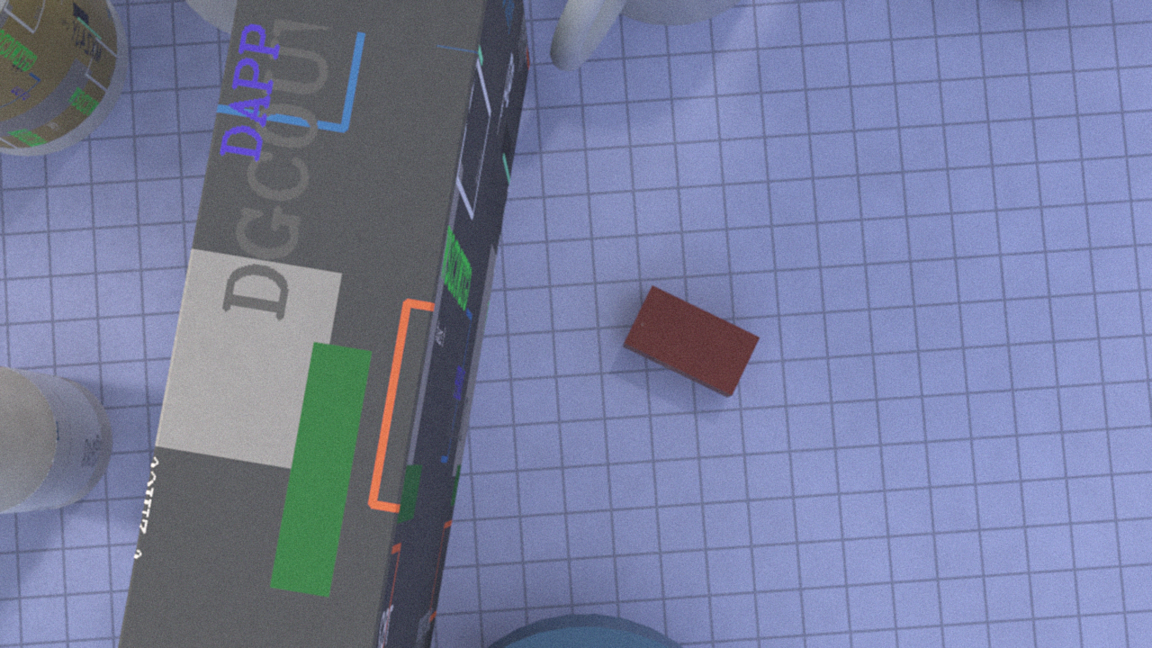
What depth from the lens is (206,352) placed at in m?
0.41

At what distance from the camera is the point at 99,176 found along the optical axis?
0.61m

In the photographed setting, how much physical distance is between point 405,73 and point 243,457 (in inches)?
3.84

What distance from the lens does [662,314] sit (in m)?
0.59

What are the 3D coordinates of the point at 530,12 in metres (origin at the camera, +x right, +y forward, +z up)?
(-0.016, 0.614, 0.110)

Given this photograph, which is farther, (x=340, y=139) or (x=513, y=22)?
(x=513, y=22)

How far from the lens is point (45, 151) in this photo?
606 millimetres

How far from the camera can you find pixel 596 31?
0.59m

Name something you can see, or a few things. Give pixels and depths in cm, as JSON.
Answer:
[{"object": "block", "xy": [691, 342], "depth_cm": 58.5}]

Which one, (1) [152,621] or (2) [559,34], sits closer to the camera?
(1) [152,621]

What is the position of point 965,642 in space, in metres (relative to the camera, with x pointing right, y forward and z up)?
(0.133, 0.597, -0.109)

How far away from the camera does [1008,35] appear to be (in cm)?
61.4

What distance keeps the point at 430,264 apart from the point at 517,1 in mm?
127

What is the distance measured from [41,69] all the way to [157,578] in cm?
20.3

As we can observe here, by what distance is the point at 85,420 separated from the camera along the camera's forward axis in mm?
572

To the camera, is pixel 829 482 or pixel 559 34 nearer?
pixel 559 34

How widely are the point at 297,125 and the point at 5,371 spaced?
169 mm

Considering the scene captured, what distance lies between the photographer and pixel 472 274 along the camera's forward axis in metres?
0.51
